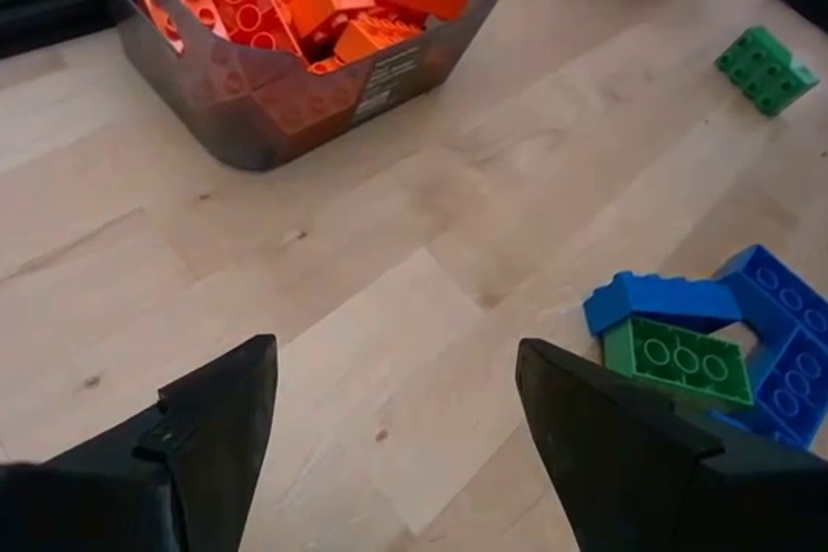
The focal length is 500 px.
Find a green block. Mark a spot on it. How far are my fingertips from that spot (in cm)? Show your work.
Where the fingertips would meet: pixel (398, 368), depth ≈ 11.0 cm
Green block: pixel (773, 77), depth ≈ 38.1 cm
Forward = object depth − fingertip depth = 38.1 − 11.0 = 27.1 cm
Right of the fingertips ≈ 31.6 cm
Down from the fingertips ≈ -17.7 cm
Total distance = √(forward² + right² + down²) = √(27.1² + 31.6² + (-17.7)²) = 45.2 cm
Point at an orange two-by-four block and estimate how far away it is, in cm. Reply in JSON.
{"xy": [374, 34], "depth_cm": 25.8}
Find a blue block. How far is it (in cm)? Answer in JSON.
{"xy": [692, 305], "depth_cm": 24.6}
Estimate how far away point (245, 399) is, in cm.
8.4
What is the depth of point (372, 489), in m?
0.203
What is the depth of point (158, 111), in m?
0.266
